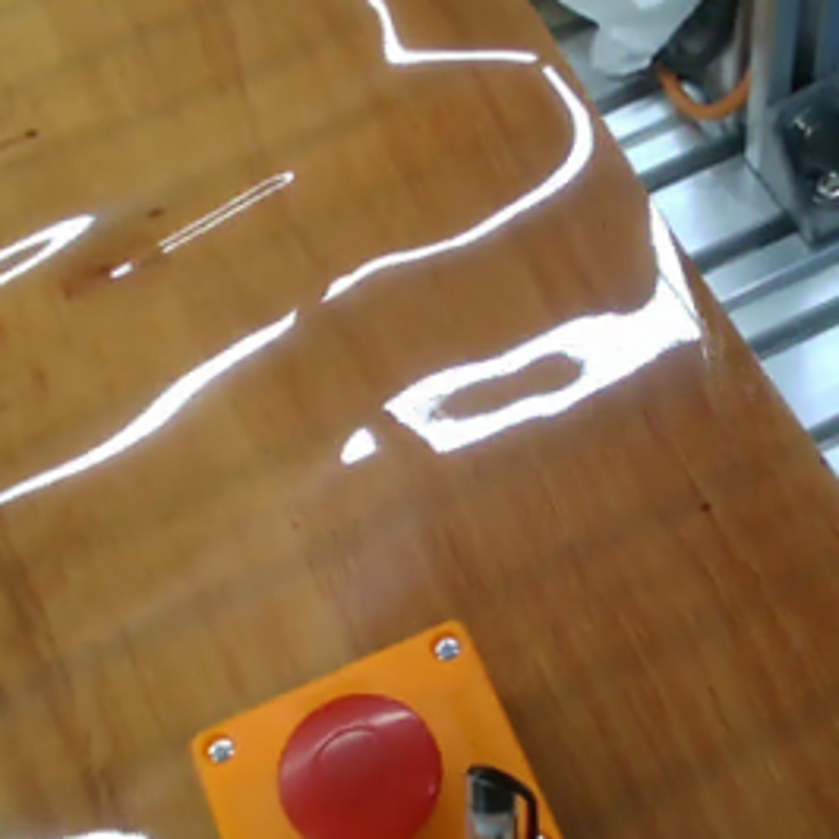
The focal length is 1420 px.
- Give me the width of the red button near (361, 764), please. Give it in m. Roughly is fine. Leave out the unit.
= 0.04
